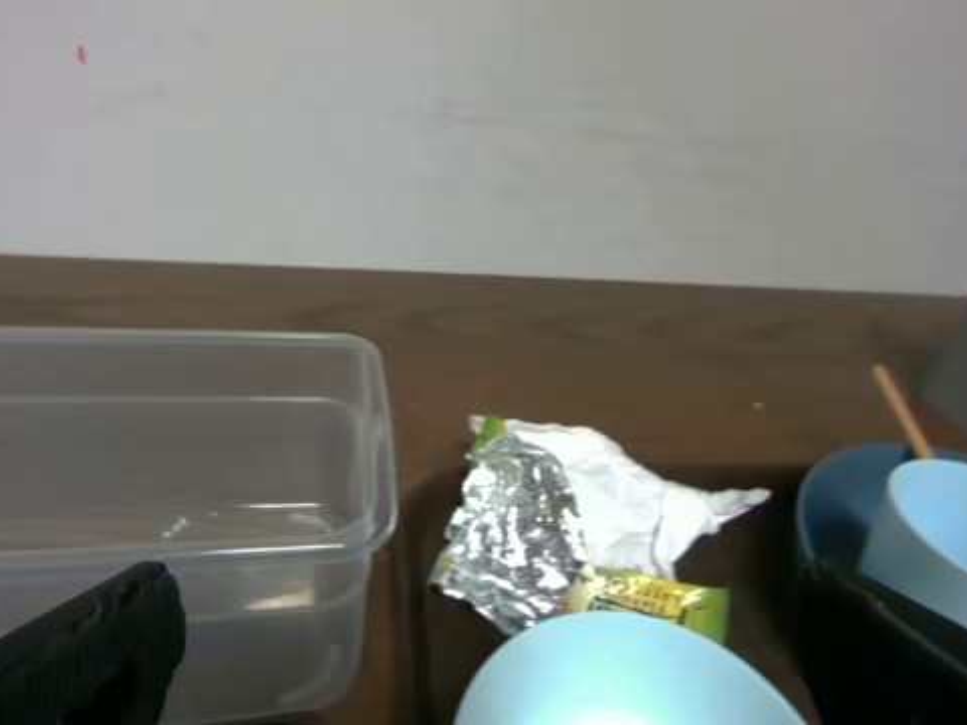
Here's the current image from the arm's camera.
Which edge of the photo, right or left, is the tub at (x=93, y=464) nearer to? left
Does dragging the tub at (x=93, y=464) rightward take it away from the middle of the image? no
